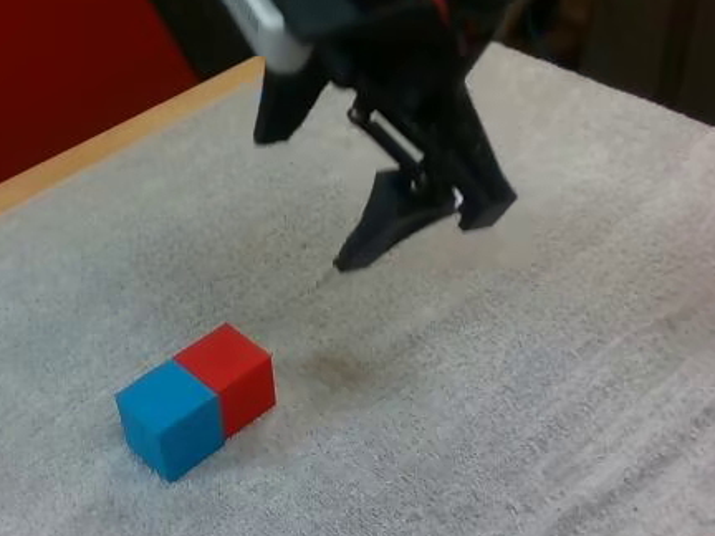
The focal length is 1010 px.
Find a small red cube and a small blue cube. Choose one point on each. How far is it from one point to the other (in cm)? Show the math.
Small red cube: pixel (224, 359), depth: about 51.7 cm
Small blue cube: pixel (171, 414), depth: about 49.4 cm
Difference in the image plane: about 3.7 cm
Depth difference = 51.7 - 49.4 = 2.3 cm
Total distance = sqrt(difference in the image plane^2 + depth difference^2) = sqrt(3.7^2 + 2.3^2) = 4.4 cm
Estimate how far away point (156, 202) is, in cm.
68.9
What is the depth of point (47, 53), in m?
1.01
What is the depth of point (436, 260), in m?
0.62
